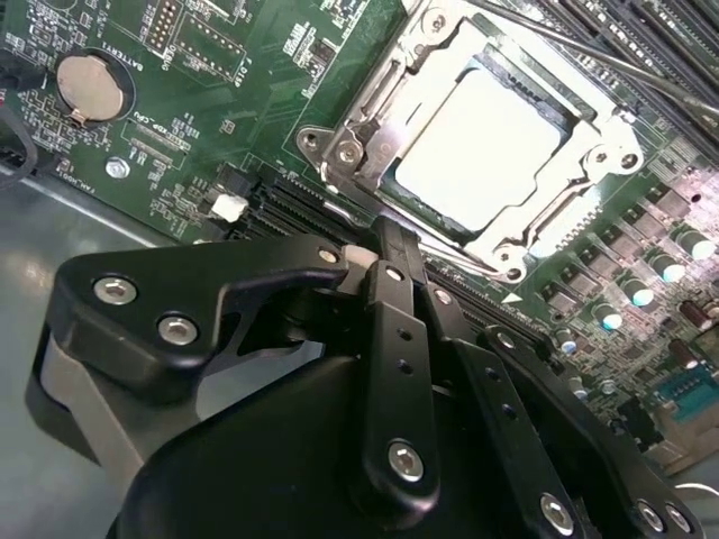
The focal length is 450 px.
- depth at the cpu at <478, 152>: 5.7 inches
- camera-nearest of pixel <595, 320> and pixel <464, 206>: Pixel <464, 206>
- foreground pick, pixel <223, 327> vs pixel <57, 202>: Pixel <223, 327>
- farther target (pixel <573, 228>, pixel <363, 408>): Pixel <573, 228>
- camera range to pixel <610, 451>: 3.5 inches
